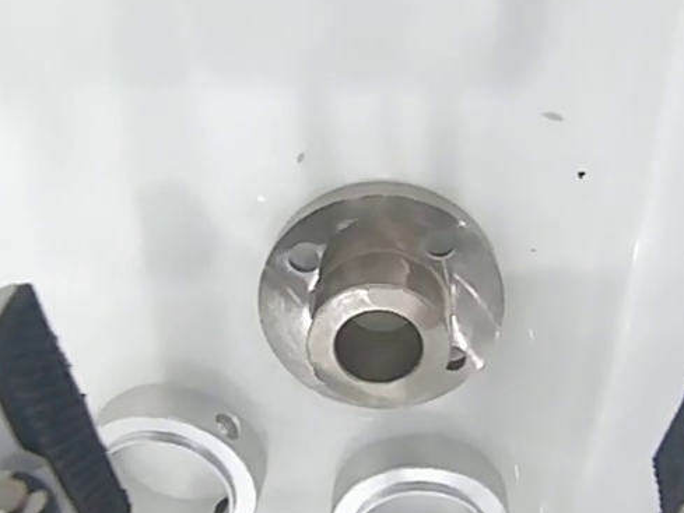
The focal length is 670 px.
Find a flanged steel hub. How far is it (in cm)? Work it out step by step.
Location: (379, 315)
Opposite edges: (275, 242), (489, 349)
Size in the image = √((489 - 275)² + (349 - 242)²) = 239 px
True size ≈ 5.2 cm
Distance from the camera = focal length × true size / size in the image = 670 × 5.2 / 239 = 14.6 cm
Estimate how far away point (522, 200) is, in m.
0.15
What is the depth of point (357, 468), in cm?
18.0
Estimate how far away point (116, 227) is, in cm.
15.6
